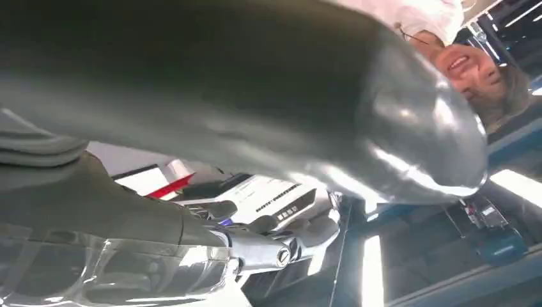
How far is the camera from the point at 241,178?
1.337 meters
